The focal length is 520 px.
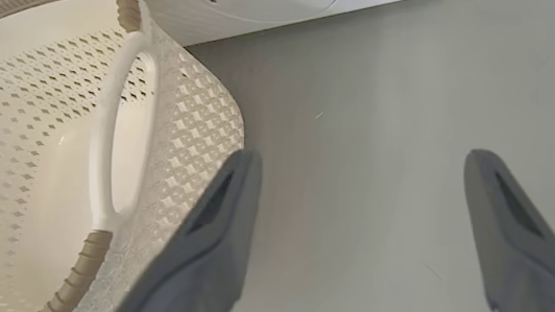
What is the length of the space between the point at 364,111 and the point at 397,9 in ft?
0.266

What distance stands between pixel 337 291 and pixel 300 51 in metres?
0.179

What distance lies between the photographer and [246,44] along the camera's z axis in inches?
16.66

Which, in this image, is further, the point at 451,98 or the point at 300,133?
the point at 300,133

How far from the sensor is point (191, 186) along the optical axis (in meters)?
0.321

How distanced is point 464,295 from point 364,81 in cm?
15.5

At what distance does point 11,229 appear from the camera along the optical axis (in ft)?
1.607

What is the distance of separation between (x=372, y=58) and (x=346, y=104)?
3.9 centimetres

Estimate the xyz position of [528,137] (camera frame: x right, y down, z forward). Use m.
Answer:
(0.150, -0.010, 0.291)

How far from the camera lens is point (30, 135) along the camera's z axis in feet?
1.636

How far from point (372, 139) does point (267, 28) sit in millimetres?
124

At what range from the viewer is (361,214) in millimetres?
335

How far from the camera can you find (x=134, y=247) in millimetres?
279

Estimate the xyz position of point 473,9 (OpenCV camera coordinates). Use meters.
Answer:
(0.135, -0.100, 0.328)

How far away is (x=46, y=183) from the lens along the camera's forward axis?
0.506 meters

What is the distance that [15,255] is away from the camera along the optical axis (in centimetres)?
48.4

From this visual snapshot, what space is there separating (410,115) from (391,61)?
4.5cm

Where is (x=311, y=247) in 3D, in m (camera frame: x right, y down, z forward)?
(0.023, 0.060, 0.348)

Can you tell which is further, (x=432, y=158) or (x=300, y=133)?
(x=300, y=133)

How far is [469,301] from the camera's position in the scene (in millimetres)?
287
